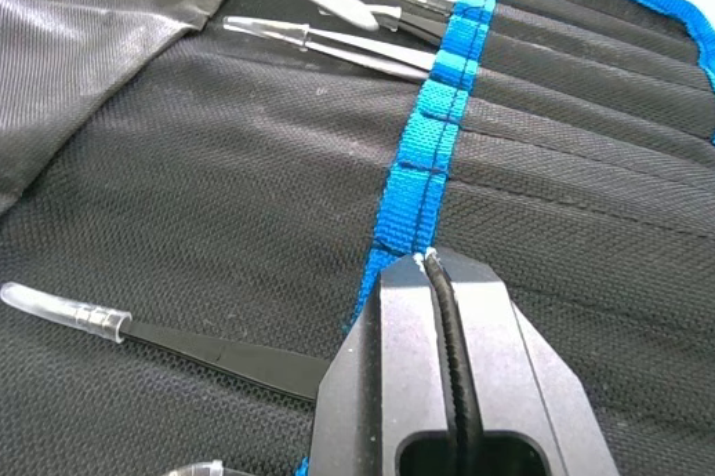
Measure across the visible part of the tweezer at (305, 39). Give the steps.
True span: about 6.6 cm
Opposite edges: (223, 20), (429, 69)
Span in the image = sqrt((429 - 223)^2 + (69 - 20)^2) = 212 px
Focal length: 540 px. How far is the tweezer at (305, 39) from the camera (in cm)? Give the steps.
Depth = focal length * true span / span in the image = 540 * 6.6 / 212 = 16.8 cm
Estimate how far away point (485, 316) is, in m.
0.071
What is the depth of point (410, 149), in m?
0.136
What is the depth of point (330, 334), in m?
0.112
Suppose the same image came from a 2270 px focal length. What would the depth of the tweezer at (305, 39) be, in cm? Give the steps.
Depth = focal length * true span / span in the image = 2270 * 6.6 / 212 = 70.7 cm
